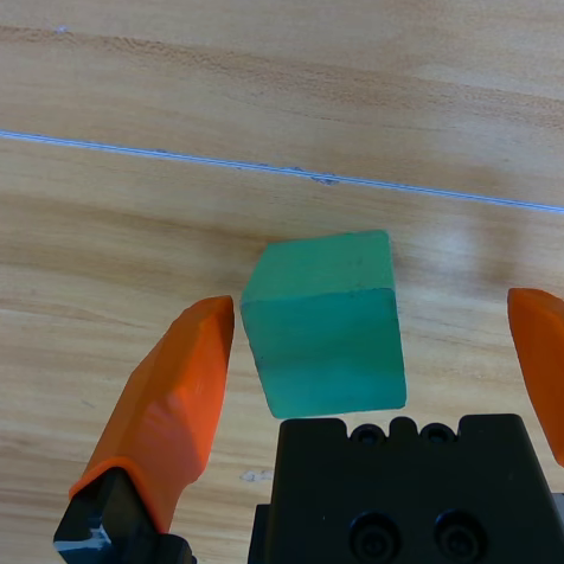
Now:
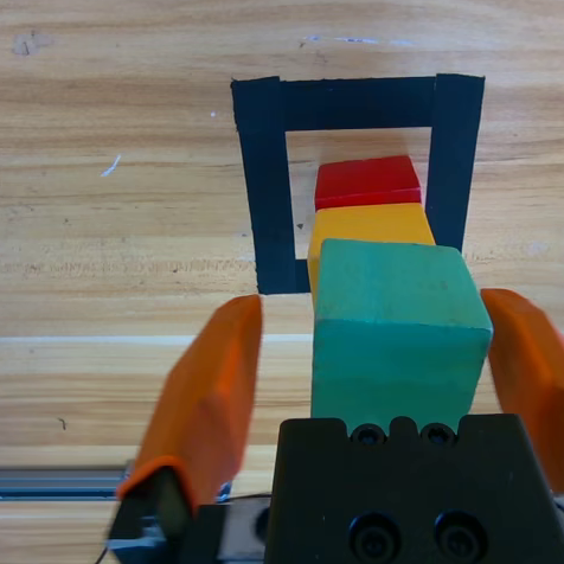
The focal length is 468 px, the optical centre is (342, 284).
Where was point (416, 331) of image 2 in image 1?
moved
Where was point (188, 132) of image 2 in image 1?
hidden
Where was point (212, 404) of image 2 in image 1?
on the gripper
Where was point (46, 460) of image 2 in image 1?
out of view
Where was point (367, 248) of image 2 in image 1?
moved
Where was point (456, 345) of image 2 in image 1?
moved
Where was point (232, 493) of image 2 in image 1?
out of view
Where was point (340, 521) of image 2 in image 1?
on the gripper
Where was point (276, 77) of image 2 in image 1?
hidden
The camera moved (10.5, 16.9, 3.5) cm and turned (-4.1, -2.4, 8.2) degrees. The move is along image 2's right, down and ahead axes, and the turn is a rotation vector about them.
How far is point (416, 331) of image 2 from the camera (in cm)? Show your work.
In image 1: it moved, so can't triangulate
Estimated depth ≈ 10.5 cm
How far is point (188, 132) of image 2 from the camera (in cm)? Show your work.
In image 1: hidden, so can't triangulate
Estimated depth ≈ 19.9 cm
